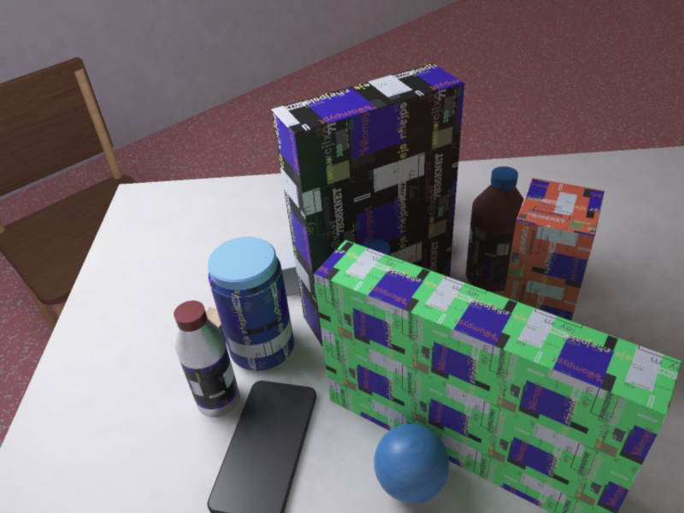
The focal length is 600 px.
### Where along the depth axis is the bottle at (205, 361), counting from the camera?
59 centimetres.

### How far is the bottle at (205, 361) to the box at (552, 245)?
35 centimetres.

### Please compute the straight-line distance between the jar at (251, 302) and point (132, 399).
20 centimetres.

